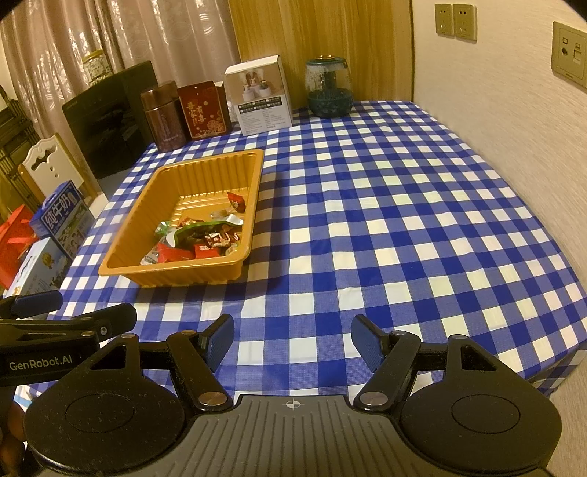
Input: If I'm looking through this camera, how far away is the spot at pixel column 462, row 90? Round it. Reply in plain English.
Output: Depth: 0.45 metres.
Input: If I'm looking through this camera, how far away is the spot at pixel column 290, row 224? Round it. Reply in plain English.
Output: Depth: 0.40 metres.
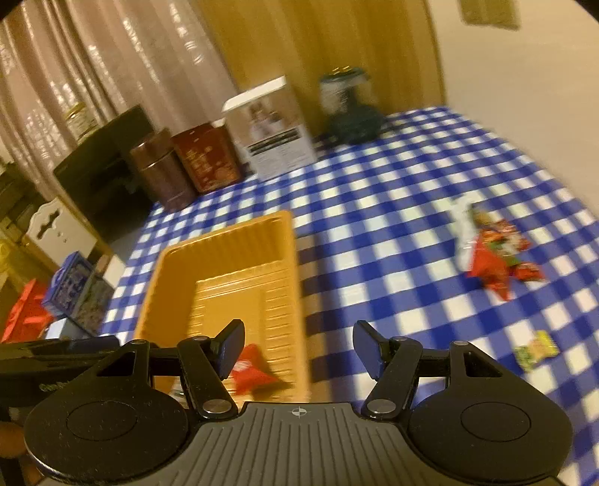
Input: If I'm looking through this camera, how far away is the spot at pixel column 136, row 307? Round it. Reply in plain English.
Output: Depth: 0.43 metres.
Input: If I'm looking through this camera, how far away is the spot at pixel column 319, row 317? Round it. Reply in plain English.
Output: Depth: 0.31 metres.
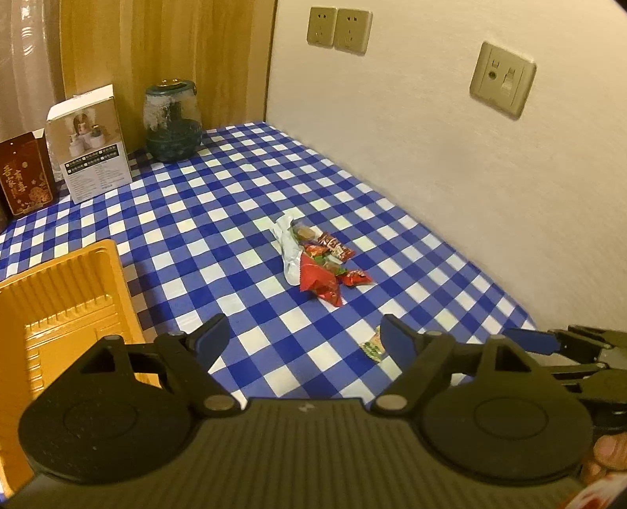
Input: If I'm looking through this camera, how far away is the spot at pixel column 548, row 143? Round it. Reply in plain English.
Output: Depth: 0.27 metres.
Input: If I'm looking through this camera, how far away is the spot at pixel column 534, row 140? Round it. Reply in plain English.
Output: Depth: 0.29 metres.
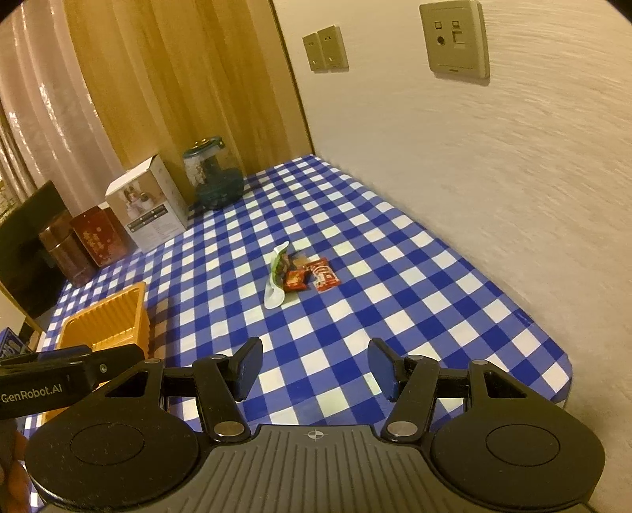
Input: If I'm looking through this camera, how far away is the spot at pixel column 271, row 93? Round it. Reply in plain English.
Output: Depth: 0.66 metres.
Input: If I'm looking through this camera, how far away is the spot at pixel column 446, row 162? Round it. Reply in plain English.
Output: Depth: 0.33 metres.
